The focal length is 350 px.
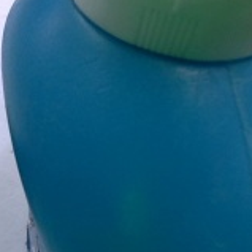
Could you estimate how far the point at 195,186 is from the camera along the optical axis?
0.066m

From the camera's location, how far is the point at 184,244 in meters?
0.064

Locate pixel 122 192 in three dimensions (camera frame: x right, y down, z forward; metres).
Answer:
(-0.001, 0.012, 0.063)

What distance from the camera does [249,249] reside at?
67mm

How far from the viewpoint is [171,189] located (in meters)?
0.065

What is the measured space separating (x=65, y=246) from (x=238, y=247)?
0.031 meters

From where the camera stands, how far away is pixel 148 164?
6.5 cm

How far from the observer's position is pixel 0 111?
24.0 centimetres

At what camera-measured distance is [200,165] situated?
0.067m

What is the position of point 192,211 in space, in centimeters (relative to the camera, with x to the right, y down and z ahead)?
(1.2, 1.5, 6.5)

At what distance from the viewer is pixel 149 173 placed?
0.065m

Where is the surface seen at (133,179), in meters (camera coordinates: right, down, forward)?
(0.001, 0.010, 0.064)

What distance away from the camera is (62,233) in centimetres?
6.4
